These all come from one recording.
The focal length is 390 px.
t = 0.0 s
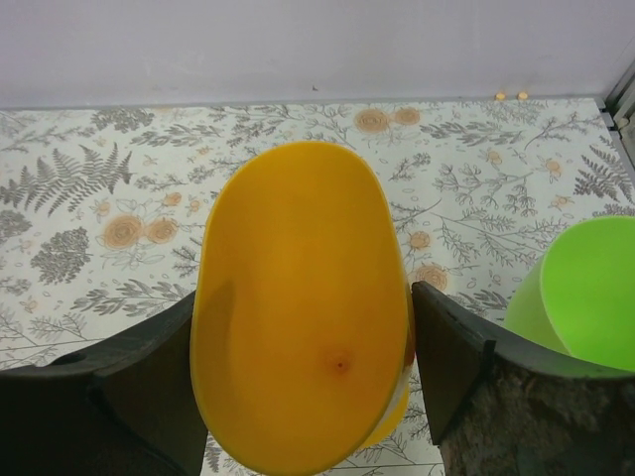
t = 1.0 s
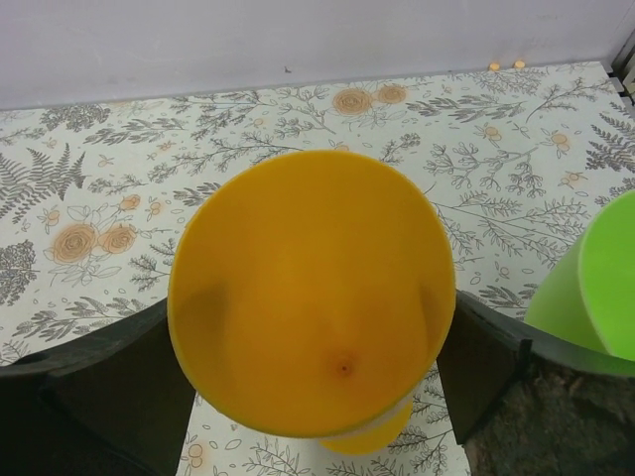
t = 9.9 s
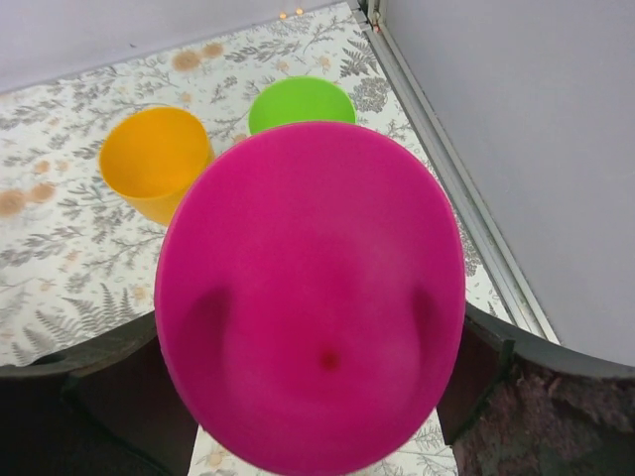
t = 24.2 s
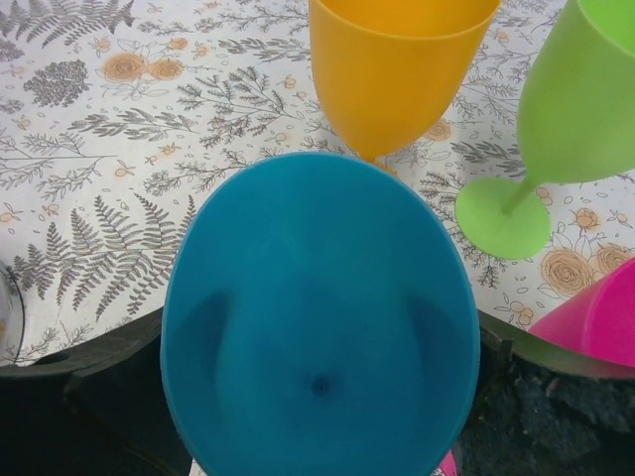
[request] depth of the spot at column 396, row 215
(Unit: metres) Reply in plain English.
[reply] The image puts the spot at column 396, row 215 at a depth of 0.114 metres.
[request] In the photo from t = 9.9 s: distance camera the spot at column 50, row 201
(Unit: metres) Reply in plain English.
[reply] Measured from the camera, the spot at column 50, row 201 is 0.467 metres away.
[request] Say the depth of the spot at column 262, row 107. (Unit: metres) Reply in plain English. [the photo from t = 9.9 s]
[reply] The spot at column 262, row 107 has a depth from the camera of 0.311 metres.
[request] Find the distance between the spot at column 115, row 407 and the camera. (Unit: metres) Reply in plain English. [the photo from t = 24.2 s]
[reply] Along the camera's viewing axis, the spot at column 115, row 407 is 0.077 metres out.
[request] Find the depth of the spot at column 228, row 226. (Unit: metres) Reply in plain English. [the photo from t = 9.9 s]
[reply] Judging by eye, the spot at column 228, row 226 is 0.113 metres from the camera.
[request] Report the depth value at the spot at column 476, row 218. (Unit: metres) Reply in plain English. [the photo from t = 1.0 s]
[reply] The range from the camera to the spot at column 476, row 218 is 0.313 metres.
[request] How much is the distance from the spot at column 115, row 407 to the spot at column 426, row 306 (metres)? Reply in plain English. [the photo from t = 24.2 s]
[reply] From the spot at column 115, row 407 to the spot at column 426, row 306 it is 0.081 metres.
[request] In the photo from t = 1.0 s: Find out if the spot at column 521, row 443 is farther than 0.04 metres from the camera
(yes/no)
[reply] Yes
